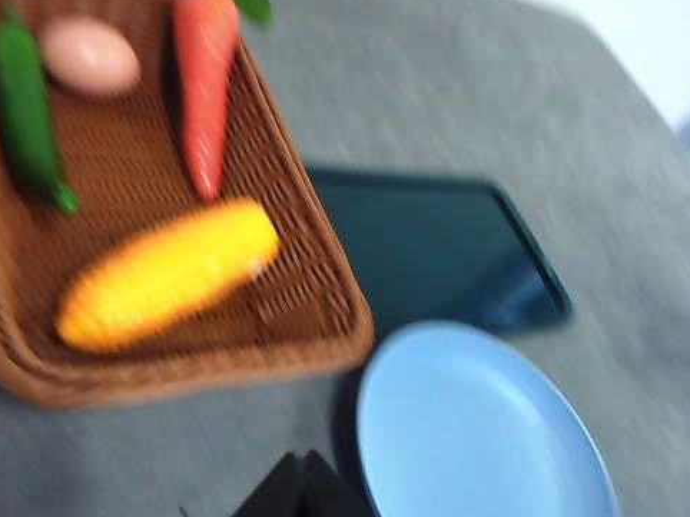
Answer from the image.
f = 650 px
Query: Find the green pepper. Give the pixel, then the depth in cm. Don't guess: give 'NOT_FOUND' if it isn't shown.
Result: (x=22, y=98), 35.1 cm
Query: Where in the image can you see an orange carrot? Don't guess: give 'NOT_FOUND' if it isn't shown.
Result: (x=203, y=76)
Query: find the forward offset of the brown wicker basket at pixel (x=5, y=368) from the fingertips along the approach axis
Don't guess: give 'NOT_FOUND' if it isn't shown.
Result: 11.6 cm in the pointing direction.
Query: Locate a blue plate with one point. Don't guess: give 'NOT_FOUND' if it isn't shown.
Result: (x=487, y=479)
